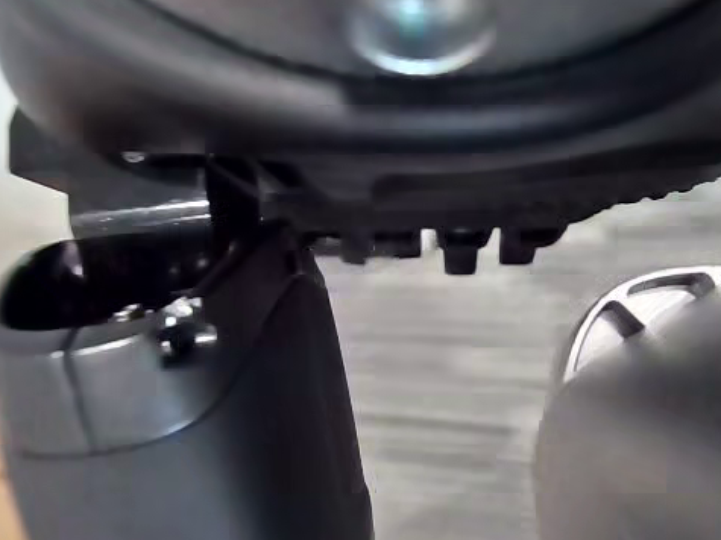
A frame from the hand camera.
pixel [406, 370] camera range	63.7 centimetres.
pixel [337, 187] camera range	6.3 centimetres.
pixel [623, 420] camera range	14.0 centimetres.
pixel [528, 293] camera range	61.4 centimetres.
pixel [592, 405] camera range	15.8 centimetres.
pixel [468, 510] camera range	57.3 centimetres.
